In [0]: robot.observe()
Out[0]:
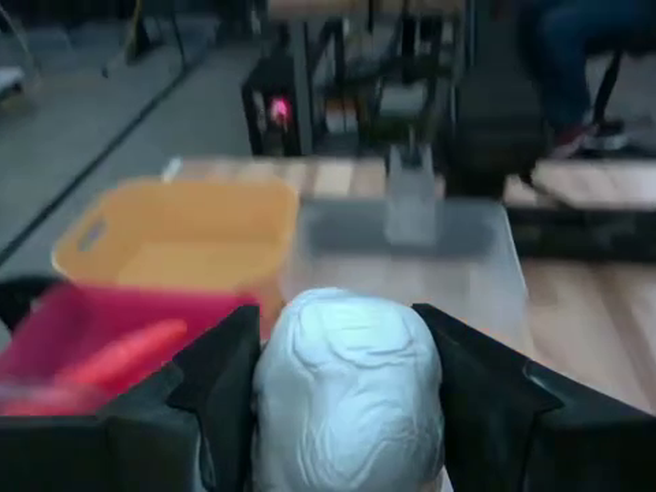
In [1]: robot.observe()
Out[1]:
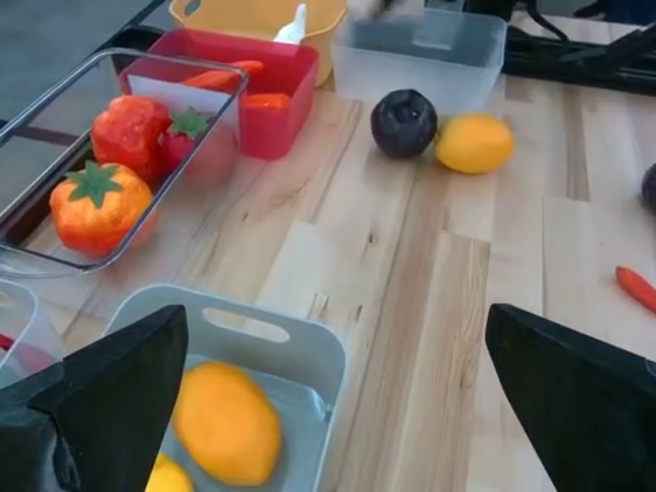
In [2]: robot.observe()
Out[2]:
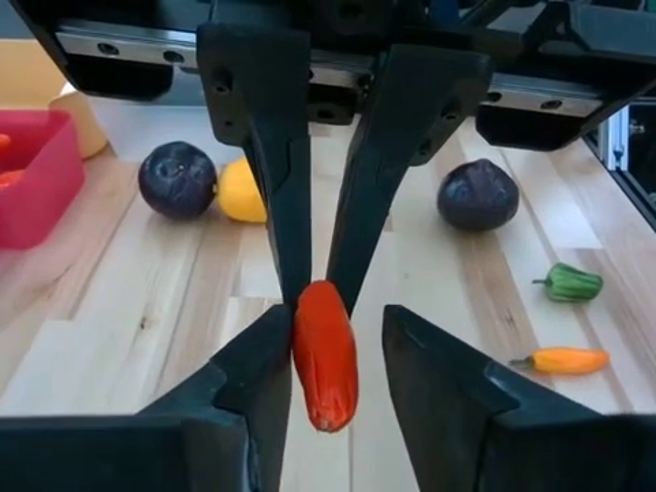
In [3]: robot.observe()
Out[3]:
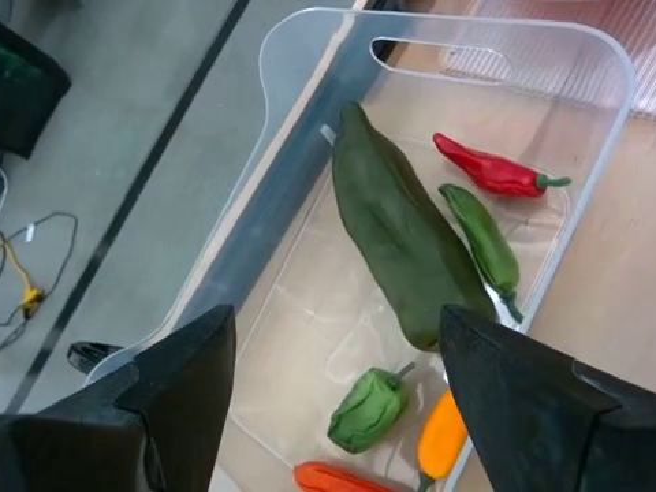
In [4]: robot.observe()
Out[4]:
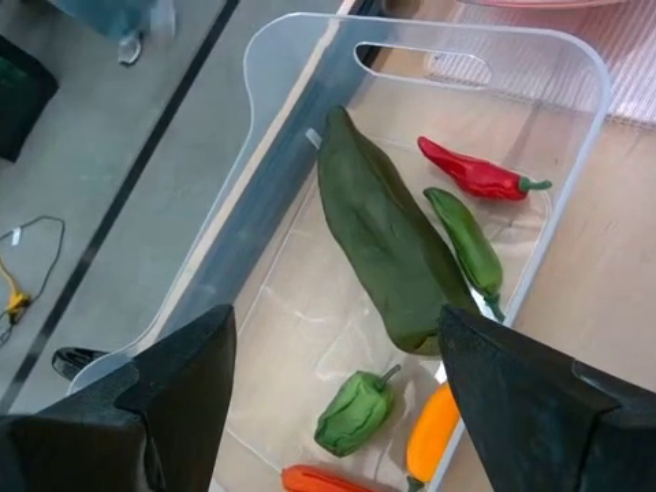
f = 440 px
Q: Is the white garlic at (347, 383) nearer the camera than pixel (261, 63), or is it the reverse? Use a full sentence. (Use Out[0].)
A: Comparing how far the white garlic at (347, 383) and pixel (261, 63) are from the camera, the nearer is the white garlic at (347, 383).
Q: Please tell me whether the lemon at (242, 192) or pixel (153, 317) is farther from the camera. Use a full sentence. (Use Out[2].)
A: Between pixel (153, 317) and the lemon at (242, 192), the one that lies farther from the camera is the lemon at (242, 192).
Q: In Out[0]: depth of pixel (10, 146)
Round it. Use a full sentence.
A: Seen from the camera, pixel (10, 146) lies at a depth of 2.73 m.
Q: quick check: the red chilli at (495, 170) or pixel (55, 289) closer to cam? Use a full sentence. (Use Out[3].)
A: Comparing the red chilli at (495, 170) and pixel (55, 289), the smaller distance from the camera belongs to the red chilli at (495, 170).
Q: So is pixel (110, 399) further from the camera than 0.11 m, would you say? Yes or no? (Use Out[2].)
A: Yes.
